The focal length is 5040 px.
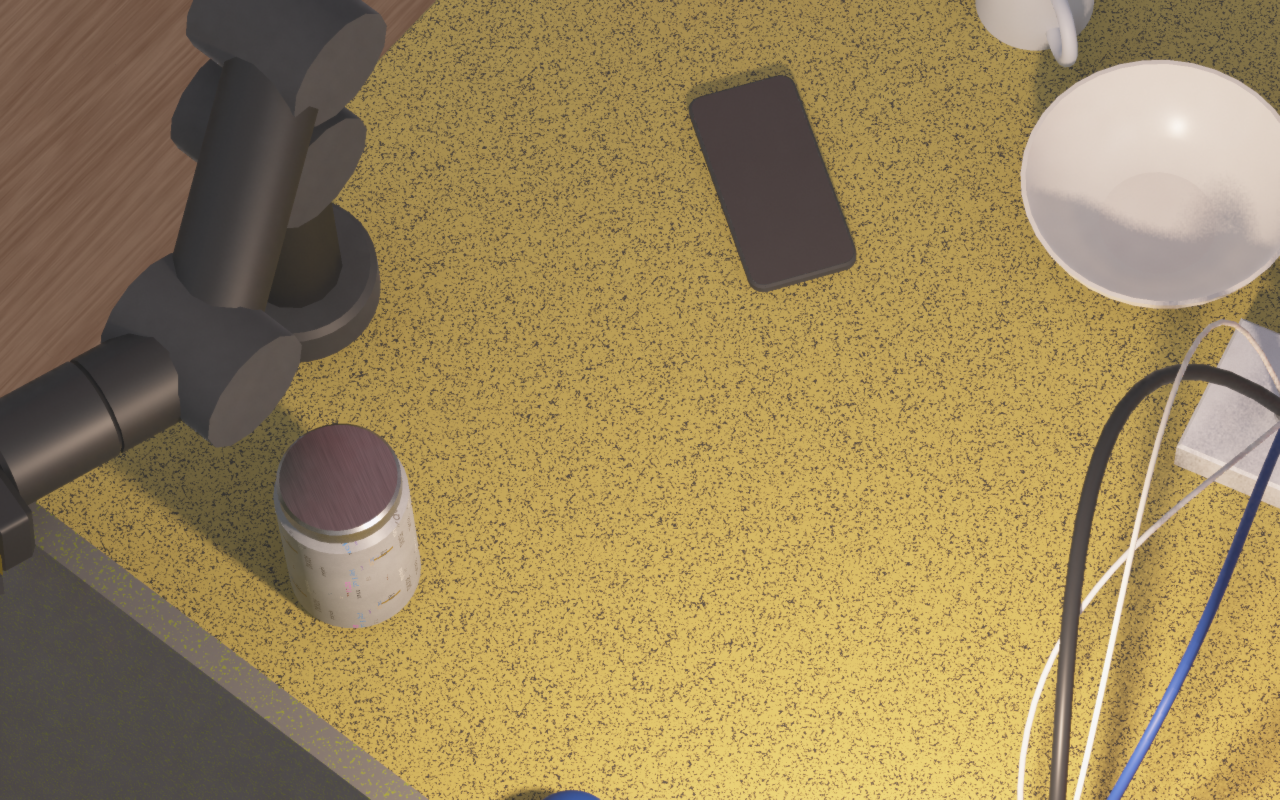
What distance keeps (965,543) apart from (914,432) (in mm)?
81

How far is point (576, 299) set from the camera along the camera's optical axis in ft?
10.295

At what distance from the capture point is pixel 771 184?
3.162 metres

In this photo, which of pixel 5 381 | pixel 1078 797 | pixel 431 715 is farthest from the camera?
pixel 5 381

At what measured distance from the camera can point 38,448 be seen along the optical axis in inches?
111.49

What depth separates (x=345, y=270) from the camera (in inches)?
122.54

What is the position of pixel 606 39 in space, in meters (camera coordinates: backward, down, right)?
(-3.225, -0.231, -0.021)

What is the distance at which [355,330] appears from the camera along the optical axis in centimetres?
311.6

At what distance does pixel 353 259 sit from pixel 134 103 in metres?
1.142

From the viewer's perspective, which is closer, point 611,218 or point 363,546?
point 363,546

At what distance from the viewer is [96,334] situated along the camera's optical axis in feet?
13.511

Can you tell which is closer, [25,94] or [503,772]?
[503,772]

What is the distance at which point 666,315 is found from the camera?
3.131 m

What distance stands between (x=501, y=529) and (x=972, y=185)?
377mm

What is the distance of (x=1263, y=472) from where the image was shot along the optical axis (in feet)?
9.734

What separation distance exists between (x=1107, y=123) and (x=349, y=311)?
1.606 ft

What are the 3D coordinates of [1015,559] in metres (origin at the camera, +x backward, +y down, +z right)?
(-3.046, 0.096, 0.227)
